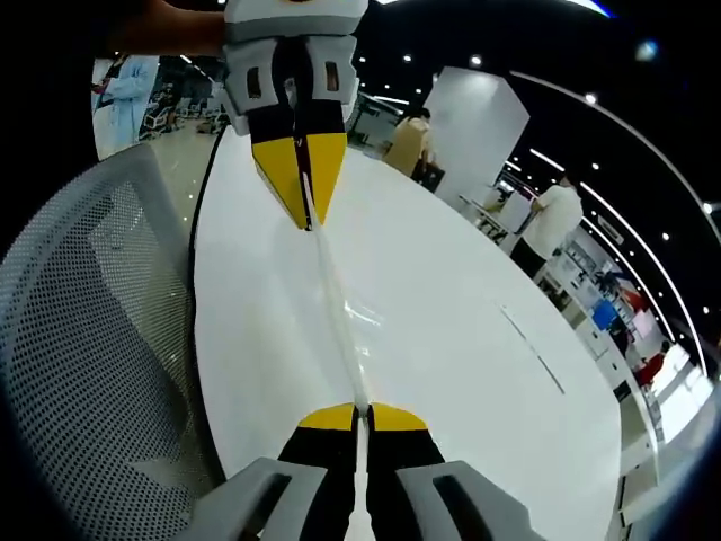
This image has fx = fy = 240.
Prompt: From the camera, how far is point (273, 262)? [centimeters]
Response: 31.1

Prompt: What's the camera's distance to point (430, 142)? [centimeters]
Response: 228.7

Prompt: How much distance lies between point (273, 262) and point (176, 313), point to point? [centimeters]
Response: 15.2

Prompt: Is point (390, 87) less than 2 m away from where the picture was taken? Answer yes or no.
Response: No

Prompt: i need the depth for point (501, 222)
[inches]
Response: 80.7

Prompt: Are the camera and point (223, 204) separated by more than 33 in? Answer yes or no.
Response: No

